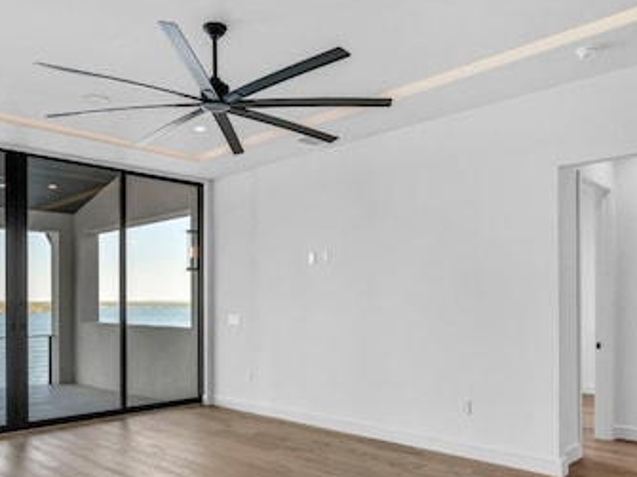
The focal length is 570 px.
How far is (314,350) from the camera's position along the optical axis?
6045 millimetres

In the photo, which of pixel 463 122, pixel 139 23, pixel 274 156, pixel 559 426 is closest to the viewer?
pixel 139 23

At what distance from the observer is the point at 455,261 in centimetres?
497

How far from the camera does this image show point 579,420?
15.3 ft

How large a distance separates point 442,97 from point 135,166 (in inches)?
142

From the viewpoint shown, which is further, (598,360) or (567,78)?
(598,360)

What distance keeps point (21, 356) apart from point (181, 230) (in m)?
2.57

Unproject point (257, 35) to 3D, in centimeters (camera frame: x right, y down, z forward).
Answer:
(-38, -122, 361)

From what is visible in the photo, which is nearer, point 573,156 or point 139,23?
point 139,23

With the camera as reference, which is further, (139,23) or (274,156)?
(274,156)

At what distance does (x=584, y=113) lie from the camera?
4415mm

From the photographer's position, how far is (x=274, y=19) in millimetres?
3442

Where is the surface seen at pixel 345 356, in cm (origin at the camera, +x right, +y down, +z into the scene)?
(26, 121, 575)

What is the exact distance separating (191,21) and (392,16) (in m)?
1.17

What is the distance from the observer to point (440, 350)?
16.4 feet

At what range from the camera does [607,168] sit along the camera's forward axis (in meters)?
5.65

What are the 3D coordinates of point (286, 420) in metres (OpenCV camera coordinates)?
(-0.37, 2.03, 6.14)

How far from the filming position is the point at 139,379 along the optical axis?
275 inches

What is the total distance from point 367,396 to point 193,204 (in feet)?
11.4

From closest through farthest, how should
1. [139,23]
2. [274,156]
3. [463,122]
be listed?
[139,23] < [463,122] < [274,156]

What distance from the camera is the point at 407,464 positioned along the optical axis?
4.49 metres

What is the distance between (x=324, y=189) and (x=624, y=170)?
111 inches

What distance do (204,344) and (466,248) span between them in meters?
3.75
